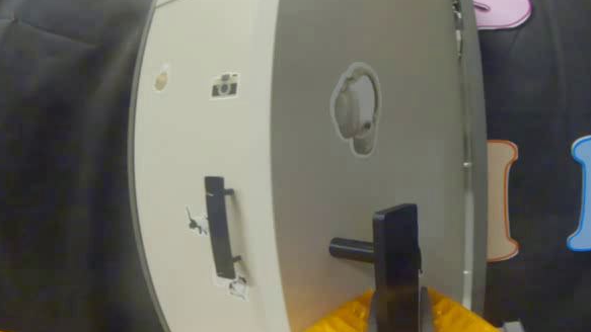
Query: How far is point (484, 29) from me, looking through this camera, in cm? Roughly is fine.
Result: 56 centimetres from the camera.
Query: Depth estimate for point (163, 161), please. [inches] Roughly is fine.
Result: The camera is 18 inches from point (163, 161).
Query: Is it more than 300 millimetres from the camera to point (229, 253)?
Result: yes
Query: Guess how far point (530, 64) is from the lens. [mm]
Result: 506 millimetres from the camera.
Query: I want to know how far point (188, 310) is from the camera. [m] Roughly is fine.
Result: The camera is 0.45 metres from point (188, 310).
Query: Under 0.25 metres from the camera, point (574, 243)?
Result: no
